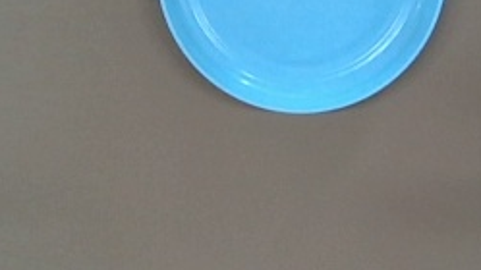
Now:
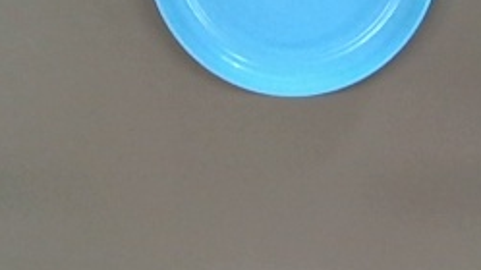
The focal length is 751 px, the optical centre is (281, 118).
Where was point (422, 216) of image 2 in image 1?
[426, 234]
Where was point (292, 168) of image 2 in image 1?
[298, 184]
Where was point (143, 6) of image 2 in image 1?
[153, 22]
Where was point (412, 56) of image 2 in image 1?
[418, 75]
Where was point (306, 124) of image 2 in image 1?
[312, 141]
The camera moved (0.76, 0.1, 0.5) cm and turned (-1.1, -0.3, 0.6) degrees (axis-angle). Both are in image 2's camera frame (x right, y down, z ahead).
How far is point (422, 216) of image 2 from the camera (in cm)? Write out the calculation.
In image 1: (426, 234)
Lens distortion: small
Without the rotation = (426, 234) rotated by (1.1, 0.3, -0.6) degrees = (431, 218)
Disparity in x = 431 - 422 = 9 px, too small to triangulate
Depth: about 58.7 cm
